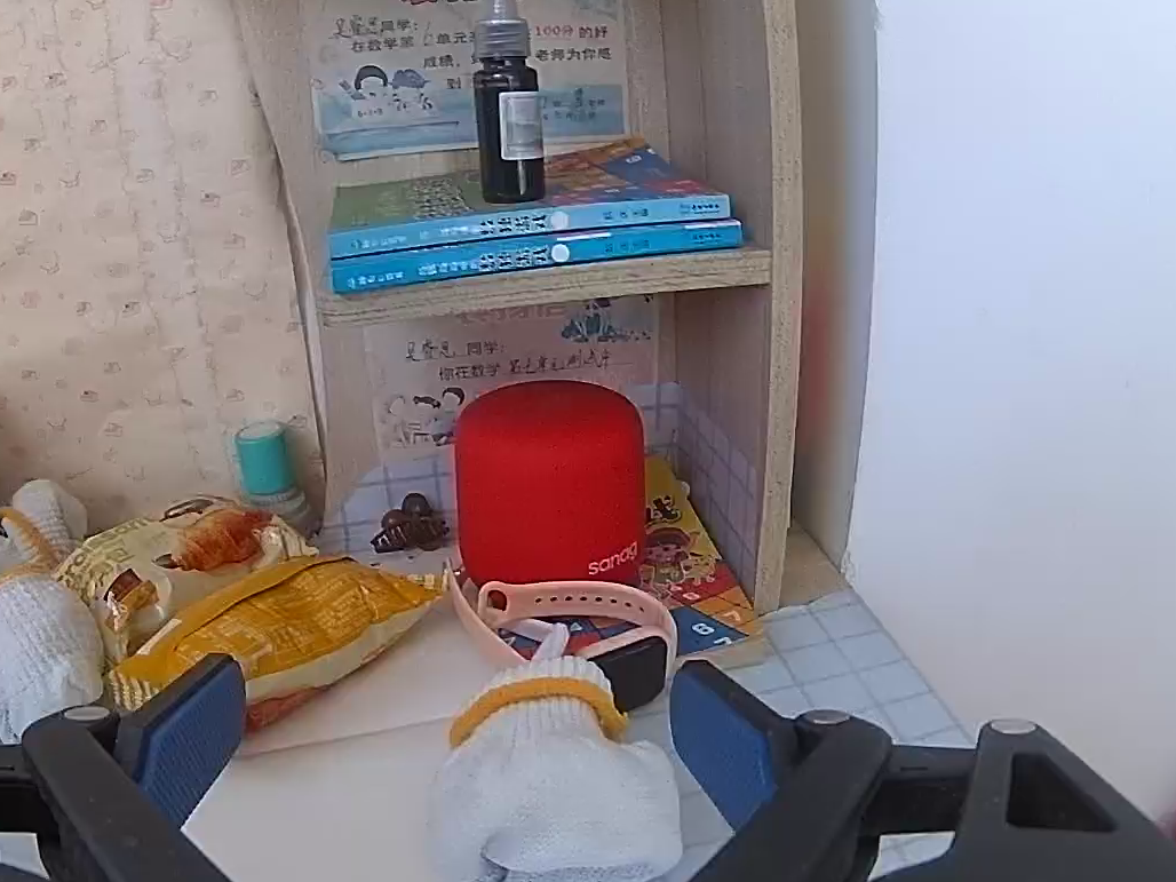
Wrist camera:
Going by the picture alone, is the red cylinder up or down from the printed poster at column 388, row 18? One word.
Answer:
down
Is the red cylinder too wide for the fingers, given they open to 120 millimetres? Answer yes or no.
Answer:
no
right or left: to end up in the horizontal centre of the frame, which way does the printed poster move?
Answer:
right
